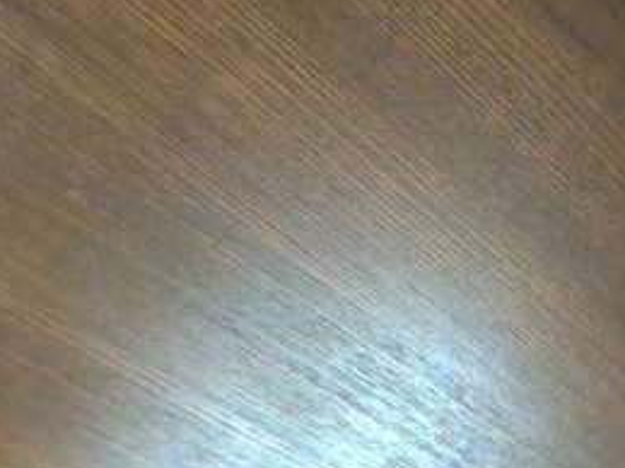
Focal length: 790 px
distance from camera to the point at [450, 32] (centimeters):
21
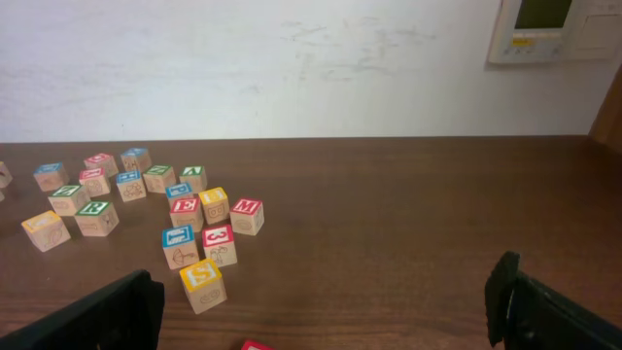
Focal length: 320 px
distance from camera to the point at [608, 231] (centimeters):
38
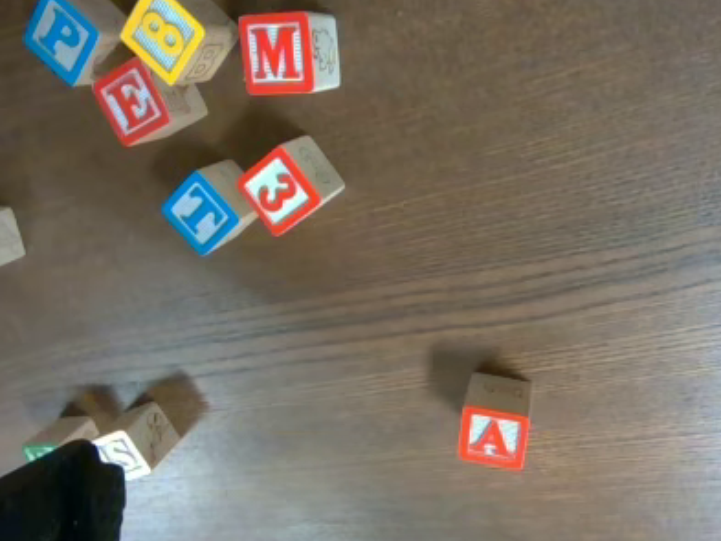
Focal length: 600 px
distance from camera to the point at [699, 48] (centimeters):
22
